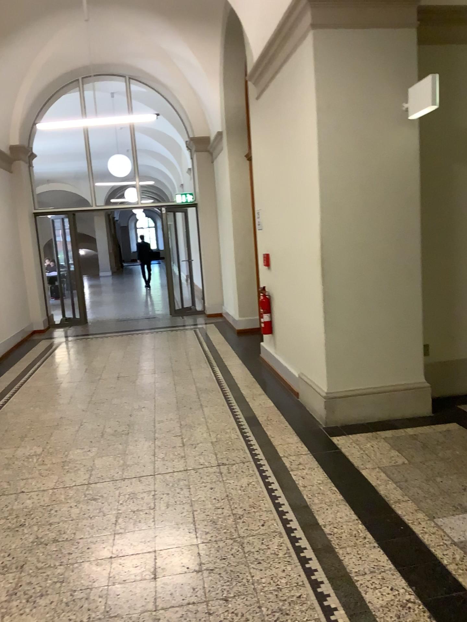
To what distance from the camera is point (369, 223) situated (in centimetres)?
372

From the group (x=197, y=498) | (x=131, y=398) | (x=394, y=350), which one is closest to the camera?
(x=197, y=498)

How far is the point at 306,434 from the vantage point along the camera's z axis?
3.65m

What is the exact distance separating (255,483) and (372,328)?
1506mm

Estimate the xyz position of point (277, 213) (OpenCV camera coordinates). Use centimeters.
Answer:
(40, -89, 483)

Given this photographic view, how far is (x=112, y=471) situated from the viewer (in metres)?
3.28

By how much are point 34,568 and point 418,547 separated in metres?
1.73

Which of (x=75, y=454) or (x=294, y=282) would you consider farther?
(x=294, y=282)

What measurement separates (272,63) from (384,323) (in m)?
2.37

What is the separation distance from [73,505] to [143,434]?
40.0 inches

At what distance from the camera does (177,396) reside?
4754 millimetres

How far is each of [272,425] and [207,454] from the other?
64 centimetres

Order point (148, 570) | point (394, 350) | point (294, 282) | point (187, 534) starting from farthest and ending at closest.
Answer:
point (294, 282) → point (394, 350) → point (187, 534) → point (148, 570)

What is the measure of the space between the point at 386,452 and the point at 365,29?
285 centimetres

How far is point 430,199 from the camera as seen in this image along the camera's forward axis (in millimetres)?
4117

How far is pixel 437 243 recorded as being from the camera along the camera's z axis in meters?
4.12

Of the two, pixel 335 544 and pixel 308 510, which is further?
pixel 308 510

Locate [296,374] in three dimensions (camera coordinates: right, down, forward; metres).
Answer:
(0.54, 0.57, 4.48)

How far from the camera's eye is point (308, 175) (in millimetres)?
3678

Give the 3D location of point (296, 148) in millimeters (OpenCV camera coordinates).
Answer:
(469, -1214, 3889)

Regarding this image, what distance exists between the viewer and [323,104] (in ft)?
11.7

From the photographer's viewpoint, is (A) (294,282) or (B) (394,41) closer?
(B) (394,41)

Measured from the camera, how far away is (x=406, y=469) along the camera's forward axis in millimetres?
3025
